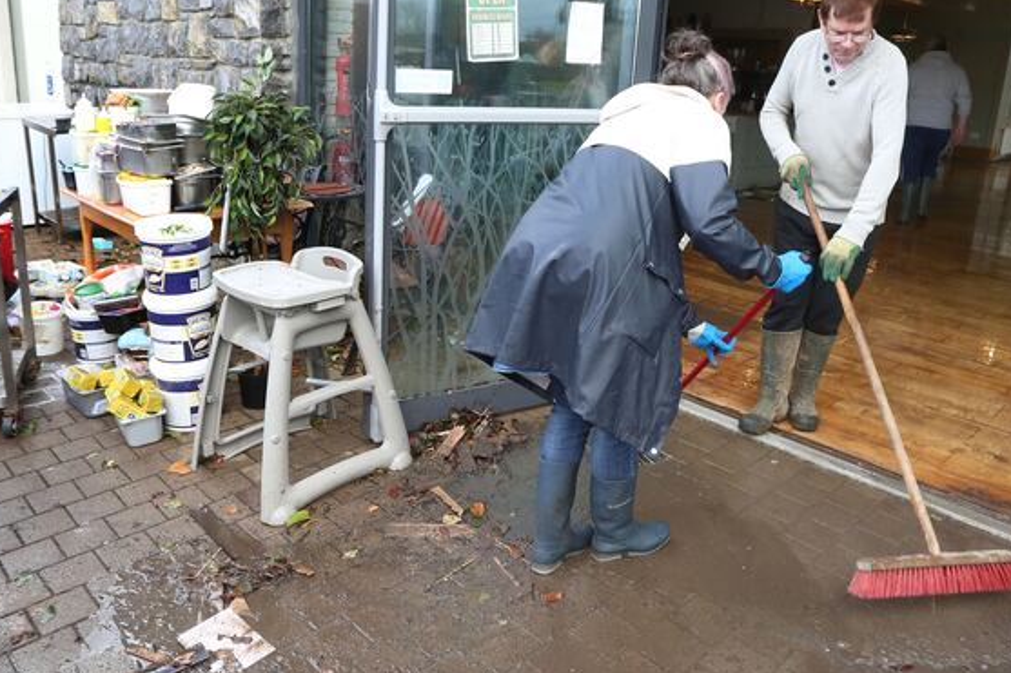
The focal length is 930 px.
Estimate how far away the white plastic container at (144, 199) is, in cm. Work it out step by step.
Endpoints: (120, 196), (172, 196)
True span ≈ 24.4 cm
Apparent span = 172 - 120 = 52 px
Depth = focal length × true span / apparent span = 930 × 24.4 / 52 = 436.4 cm
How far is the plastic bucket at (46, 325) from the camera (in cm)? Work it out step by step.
Endpoints: (46, 300), (52, 357)
True span ≈ 29.4 cm
Apparent span = √((52 - 46)² + (357 - 300)²) = 57 px
Depth = focal length × true span / apparent span = 930 × 29.4 / 57 = 479.7 cm
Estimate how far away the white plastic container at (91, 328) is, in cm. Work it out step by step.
Endpoints: (71, 298), (89, 364)
True span ≈ 30.9 cm
Apparent span = √((89 - 71)² + (364 - 298)²) = 68 px
Depth = focal length × true span / apparent span = 930 × 30.9 / 68 = 422.6 cm
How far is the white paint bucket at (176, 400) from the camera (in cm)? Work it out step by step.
Endpoints: (178, 362), (178, 432)
True span ≈ 29.3 cm
Apparent span = 432 - 362 = 70 px
Depth = focal length × true span / apparent span = 930 × 29.3 / 70 = 389.3 cm
